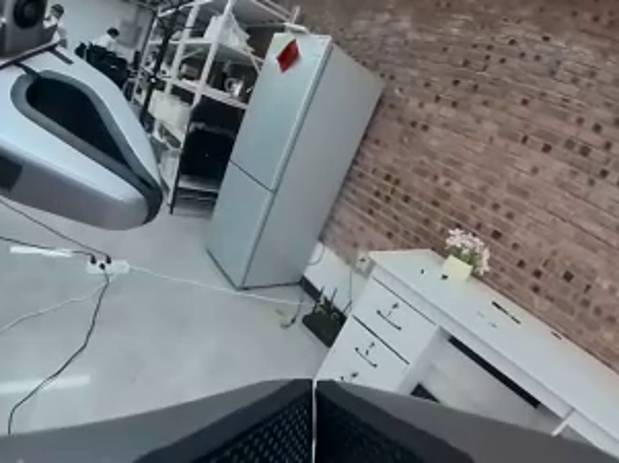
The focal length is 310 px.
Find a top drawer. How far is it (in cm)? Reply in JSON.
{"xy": [383, 311], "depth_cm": 117.9}
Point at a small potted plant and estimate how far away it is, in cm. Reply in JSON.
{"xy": [469, 256], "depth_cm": 129.6}
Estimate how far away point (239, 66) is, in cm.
300.8
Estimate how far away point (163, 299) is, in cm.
157.4
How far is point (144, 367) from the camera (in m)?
1.140
